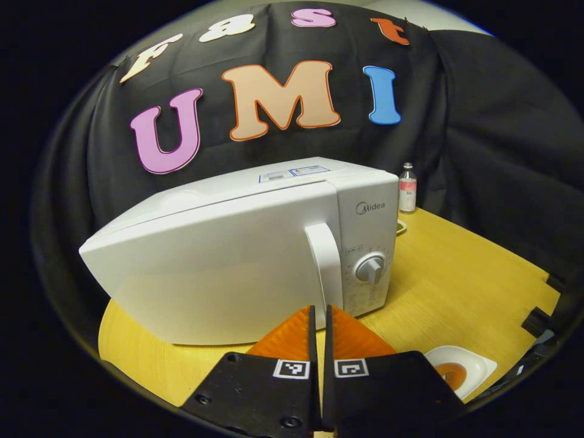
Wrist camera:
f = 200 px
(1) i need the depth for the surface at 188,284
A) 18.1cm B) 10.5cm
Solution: A
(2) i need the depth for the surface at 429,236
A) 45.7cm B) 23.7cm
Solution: A
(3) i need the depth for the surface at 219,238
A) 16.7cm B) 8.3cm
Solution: A
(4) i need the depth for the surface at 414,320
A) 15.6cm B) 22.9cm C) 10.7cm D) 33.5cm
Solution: B
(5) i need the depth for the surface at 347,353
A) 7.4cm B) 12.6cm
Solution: A
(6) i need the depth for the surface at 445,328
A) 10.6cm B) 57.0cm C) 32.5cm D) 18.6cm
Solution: D
